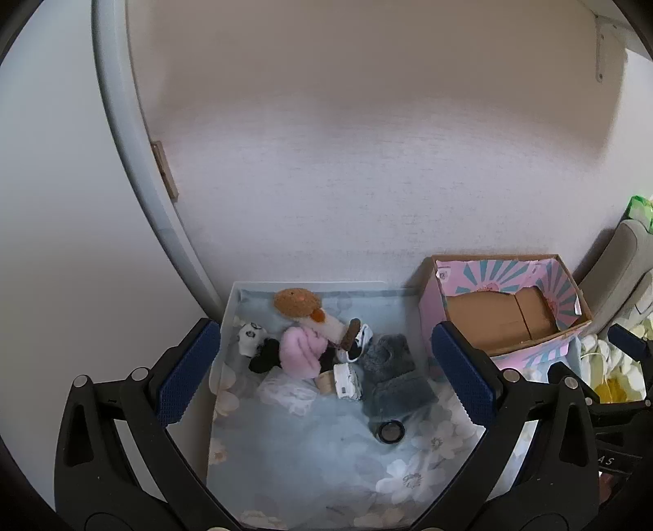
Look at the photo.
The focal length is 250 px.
Query: Let me know the depth of the spot at column 268, row 269. I need it in millimetres.
Result: 408
Query: What distance is the spot at column 142, row 349 from the camera at, in millimetres?
Result: 267
Query: The spot at column 352, row 424 and the spot at column 271, row 65: which one is nearer to the camera?
Result: spot at column 271, row 65
